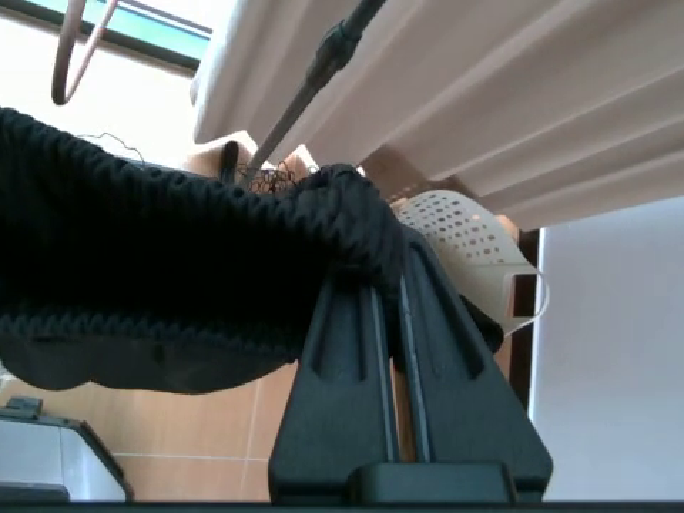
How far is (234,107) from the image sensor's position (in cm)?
99.4

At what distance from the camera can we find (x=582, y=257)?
1395 millimetres

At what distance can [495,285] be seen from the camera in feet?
3.805

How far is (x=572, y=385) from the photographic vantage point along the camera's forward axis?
4.400 ft

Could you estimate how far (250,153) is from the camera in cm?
124.0

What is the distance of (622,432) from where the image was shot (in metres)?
1.193

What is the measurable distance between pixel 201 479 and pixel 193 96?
0.922 meters

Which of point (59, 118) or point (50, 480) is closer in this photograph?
point (50, 480)

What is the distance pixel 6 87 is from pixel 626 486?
1772mm

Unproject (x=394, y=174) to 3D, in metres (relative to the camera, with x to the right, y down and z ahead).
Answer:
(0.132, -0.206, 1.158)

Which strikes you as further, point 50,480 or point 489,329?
point 489,329

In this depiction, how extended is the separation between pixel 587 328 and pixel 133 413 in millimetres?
1245

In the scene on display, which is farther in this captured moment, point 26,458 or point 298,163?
point 298,163

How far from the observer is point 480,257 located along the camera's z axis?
46.87 inches

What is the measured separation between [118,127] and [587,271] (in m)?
1.356

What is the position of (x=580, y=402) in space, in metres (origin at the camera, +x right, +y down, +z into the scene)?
(0.689, 0.421, 1.308)

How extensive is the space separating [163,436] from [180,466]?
0.083m

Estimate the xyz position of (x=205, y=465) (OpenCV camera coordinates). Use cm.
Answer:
(-32.6, 50.2, 109.9)

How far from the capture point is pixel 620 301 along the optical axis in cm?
127.3

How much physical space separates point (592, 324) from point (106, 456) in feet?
4.172

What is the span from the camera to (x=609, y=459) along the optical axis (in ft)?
3.942
